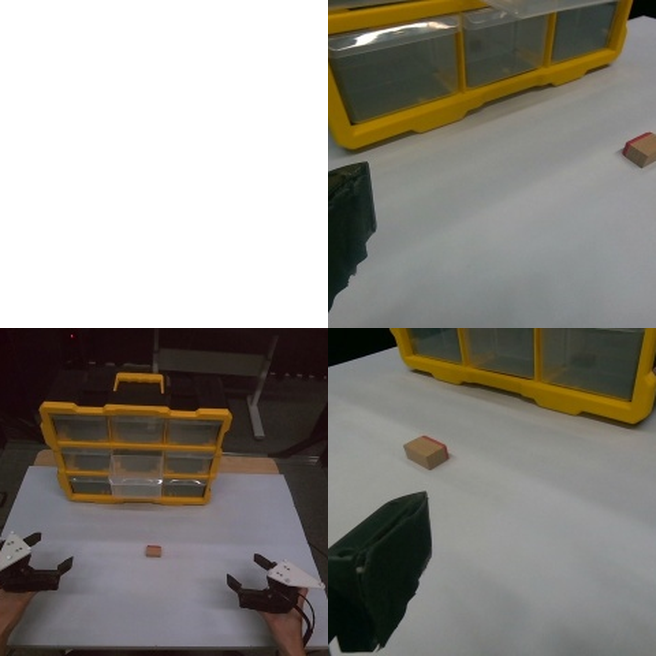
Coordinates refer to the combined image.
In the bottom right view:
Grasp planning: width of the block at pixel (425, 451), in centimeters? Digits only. 3.2
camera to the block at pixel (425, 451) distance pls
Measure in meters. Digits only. 0.267
